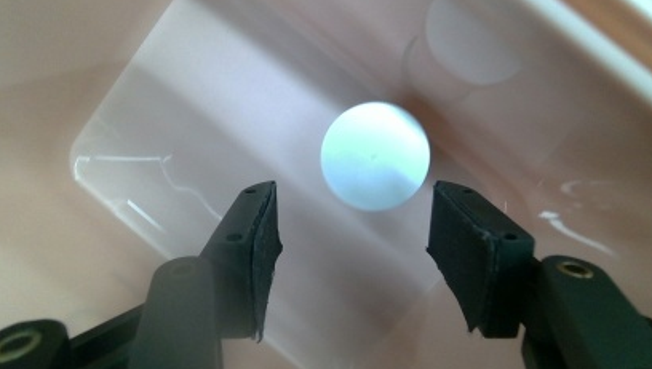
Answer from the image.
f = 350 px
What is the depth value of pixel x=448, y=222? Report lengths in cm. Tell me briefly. I'd say 9.1 cm.
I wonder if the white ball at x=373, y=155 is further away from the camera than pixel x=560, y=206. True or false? false
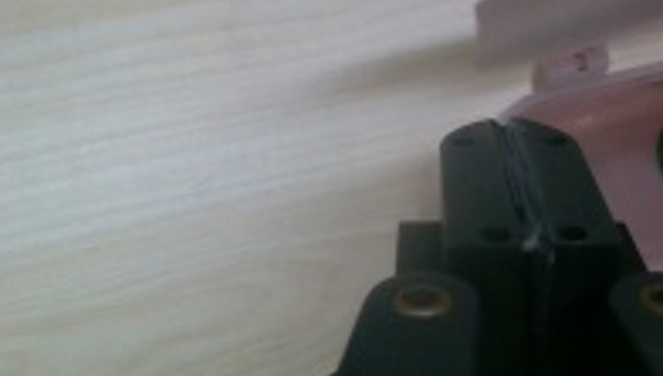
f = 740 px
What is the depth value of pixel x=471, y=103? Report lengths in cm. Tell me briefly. I'd say 32.5 cm.
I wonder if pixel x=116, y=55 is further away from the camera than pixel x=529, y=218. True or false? true
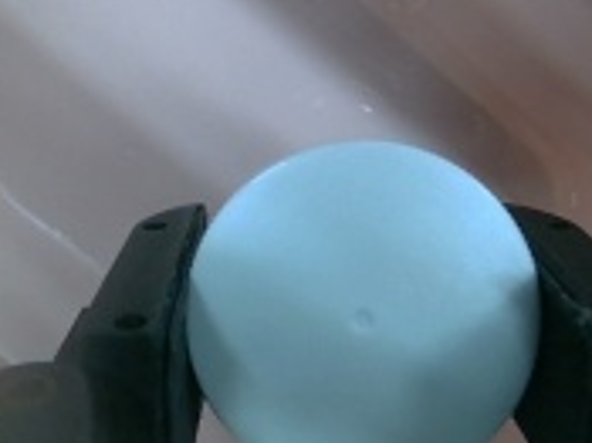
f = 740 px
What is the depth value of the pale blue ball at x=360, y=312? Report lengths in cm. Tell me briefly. I'd say 8.4 cm.
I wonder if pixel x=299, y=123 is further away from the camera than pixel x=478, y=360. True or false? true
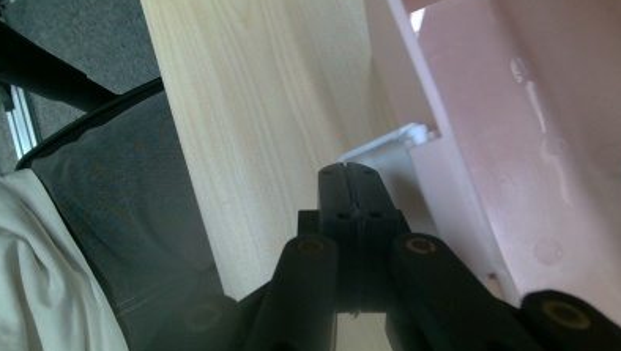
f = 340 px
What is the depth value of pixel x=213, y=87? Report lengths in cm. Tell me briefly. I'd say 23.3 cm.
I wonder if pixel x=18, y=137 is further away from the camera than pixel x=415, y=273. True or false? true
